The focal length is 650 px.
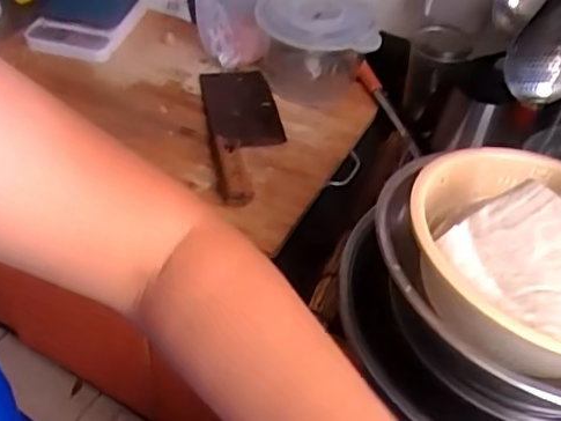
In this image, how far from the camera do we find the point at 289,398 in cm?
28.7

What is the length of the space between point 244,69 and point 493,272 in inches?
23.86

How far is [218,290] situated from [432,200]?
38.0cm

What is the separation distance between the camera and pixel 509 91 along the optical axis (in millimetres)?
841

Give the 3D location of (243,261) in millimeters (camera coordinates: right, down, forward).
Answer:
(-18, 25, 315)

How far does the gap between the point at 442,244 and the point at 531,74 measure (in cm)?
35.5

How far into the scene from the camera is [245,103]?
3.258 feet

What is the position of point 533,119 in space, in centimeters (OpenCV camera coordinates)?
(34.1, -12.3, 88.3)

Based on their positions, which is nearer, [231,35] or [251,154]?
[251,154]

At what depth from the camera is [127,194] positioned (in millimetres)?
301

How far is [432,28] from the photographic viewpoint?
36.31 inches

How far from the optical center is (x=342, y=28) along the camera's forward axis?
36.50 inches

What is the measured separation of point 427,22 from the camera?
0.925 metres

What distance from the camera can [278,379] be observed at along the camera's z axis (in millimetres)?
291

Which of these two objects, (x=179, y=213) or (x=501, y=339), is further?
(x=501, y=339)

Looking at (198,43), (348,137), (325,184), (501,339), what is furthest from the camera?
(198,43)

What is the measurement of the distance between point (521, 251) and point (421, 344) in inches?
4.49

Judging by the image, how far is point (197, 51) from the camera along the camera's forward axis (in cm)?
105.5

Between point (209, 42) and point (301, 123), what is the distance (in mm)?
202

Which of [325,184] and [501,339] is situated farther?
[325,184]

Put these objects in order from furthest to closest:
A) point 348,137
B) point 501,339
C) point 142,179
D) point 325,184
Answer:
point 348,137
point 325,184
point 501,339
point 142,179

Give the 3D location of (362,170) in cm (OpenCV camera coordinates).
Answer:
(11.7, -5.7, 92.5)

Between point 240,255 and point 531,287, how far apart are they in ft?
1.035
